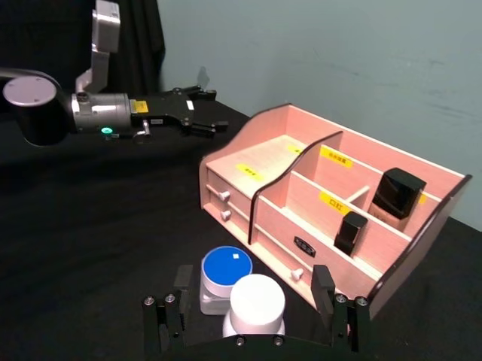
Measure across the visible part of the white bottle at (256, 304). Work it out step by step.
Real size ≈ 3.4 cm
Edge pixels: (230, 304), (285, 304)
Size in the image = 285 − 230 = 55 px
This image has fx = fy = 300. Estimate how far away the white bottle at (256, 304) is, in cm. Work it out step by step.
Distance from the camera = focal length × real size ÷ size in the image = 300 × 3.4 ÷ 55 = 18.5 cm
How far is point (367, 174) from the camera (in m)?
0.37
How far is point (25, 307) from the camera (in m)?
0.33
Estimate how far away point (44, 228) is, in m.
0.43
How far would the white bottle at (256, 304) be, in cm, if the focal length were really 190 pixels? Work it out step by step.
Distance from the camera = focal length × real size ÷ size in the image = 190 × 3.4 ÷ 55 = 11.7 cm
